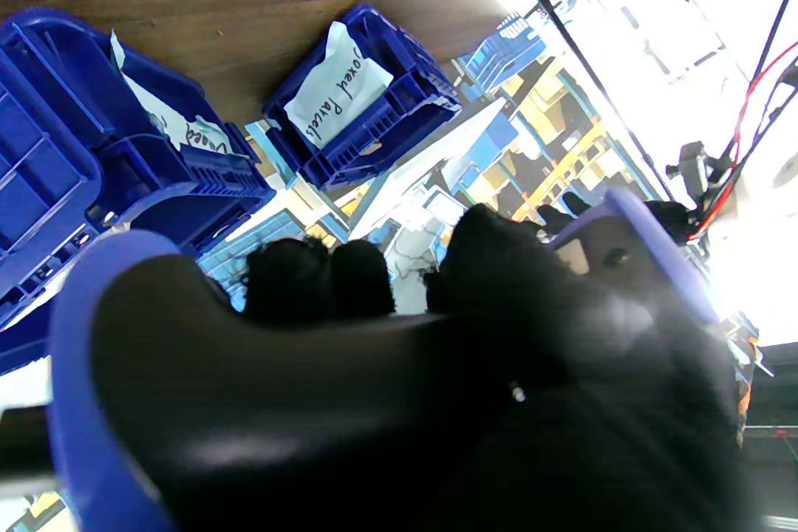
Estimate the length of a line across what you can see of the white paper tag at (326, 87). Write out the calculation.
Physical span: about 12.1 cm
Edges: (291, 120), (362, 54)
Apparent span = sqrt((362 - 291)^2 + (120 - 54)^2) = 97 px
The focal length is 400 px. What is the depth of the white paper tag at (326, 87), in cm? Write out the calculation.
Distance = focal length * physical span / apparent span = 400 * 12.1 / 97 = 49.9 cm
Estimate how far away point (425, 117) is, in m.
0.718
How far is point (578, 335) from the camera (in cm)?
7.7
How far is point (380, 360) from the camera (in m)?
0.077
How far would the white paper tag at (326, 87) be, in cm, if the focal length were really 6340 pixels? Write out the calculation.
Distance = focal length * physical span / apparent span = 6340 * 12.1 / 97 = 790.9 cm
